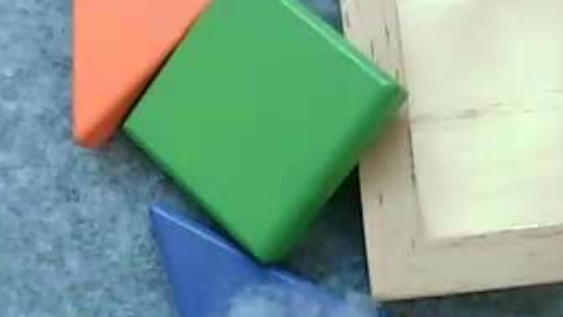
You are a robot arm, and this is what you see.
> How about the green square, does it exceed 1 in across?
yes
> Distance from the green square seen at x=267, y=105 to the blue triangle seen at x=211, y=272 (inches)? No need to be exact.
roughly 1 in
